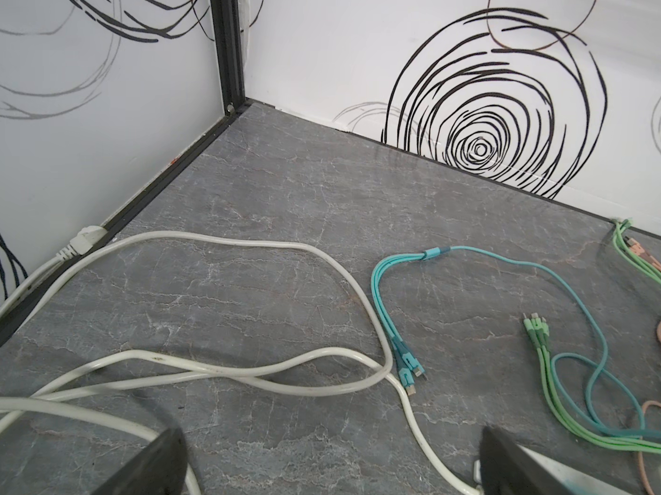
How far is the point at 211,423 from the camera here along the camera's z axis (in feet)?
0.801

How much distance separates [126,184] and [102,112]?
0.085m

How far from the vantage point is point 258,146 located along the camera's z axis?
1.555 ft

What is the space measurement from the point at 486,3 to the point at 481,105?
120 mm

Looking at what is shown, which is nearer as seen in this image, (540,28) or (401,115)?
(540,28)

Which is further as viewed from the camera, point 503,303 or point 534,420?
point 503,303

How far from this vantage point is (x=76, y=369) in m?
0.248

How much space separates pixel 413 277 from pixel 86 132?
395 mm

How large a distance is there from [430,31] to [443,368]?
427mm

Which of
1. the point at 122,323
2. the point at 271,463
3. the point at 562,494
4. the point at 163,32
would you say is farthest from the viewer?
the point at 163,32

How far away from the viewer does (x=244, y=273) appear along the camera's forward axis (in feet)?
1.094

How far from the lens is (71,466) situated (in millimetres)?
216

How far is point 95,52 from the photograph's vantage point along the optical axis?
34.1cm

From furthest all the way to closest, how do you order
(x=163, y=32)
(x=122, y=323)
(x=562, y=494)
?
(x=163, y=32), (x=122, y=323), (x=562, y=494)

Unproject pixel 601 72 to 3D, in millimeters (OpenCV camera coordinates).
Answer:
(358, -215, 422)

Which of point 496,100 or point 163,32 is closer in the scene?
point 163,32

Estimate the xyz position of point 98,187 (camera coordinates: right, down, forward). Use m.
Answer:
(-0.279, -0.067, 0.384)

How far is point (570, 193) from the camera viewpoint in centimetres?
52.2

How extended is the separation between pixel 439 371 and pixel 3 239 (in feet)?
1.423

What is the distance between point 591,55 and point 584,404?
404mm

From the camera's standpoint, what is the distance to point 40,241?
33.6 centimetres

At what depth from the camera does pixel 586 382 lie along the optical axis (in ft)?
1.017

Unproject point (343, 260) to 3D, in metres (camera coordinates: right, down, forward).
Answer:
(0.015, 0.015, 0.364)
